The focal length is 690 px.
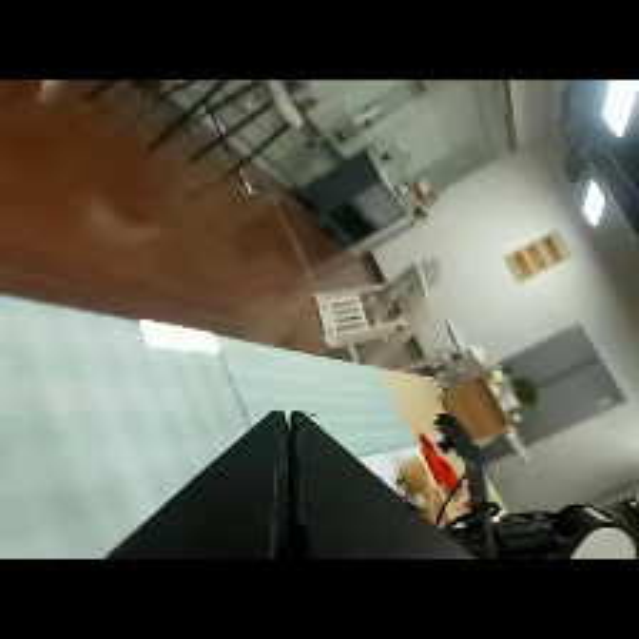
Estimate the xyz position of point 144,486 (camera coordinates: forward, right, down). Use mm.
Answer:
(792, -177, 181)

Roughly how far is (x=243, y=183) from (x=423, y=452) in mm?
3696

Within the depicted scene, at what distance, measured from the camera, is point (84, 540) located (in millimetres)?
663

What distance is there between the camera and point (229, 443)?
1037 millimetres

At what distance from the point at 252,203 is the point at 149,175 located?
170.1cm

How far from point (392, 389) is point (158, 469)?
5.234ft

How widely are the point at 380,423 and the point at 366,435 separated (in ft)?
0.71

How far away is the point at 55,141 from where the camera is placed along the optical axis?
301.3cm

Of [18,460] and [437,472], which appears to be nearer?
[18,460]

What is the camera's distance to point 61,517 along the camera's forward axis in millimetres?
652

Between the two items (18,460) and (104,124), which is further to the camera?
(104,124)

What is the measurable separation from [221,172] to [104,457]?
4516mm

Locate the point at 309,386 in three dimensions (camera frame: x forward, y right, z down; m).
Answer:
(1.524, 0.027, 0.125)

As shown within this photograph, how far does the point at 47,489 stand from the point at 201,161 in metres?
4.34

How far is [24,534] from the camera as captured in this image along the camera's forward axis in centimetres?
60.2

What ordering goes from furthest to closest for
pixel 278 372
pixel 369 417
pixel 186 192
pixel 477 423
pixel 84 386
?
pixel 186 192
pixel 477 423
pixel 369 417
pixel 278 372
pixel 84 386

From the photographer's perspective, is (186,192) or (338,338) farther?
(338,338)

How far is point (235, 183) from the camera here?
5.25m

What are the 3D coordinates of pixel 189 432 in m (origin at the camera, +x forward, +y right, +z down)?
(0.946, -0.149, 0.141)

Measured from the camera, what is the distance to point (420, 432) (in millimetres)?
2430

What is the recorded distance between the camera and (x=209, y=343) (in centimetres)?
115.1

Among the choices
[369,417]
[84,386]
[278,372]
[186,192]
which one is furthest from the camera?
[186,192]

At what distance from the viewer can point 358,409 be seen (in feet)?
5.92
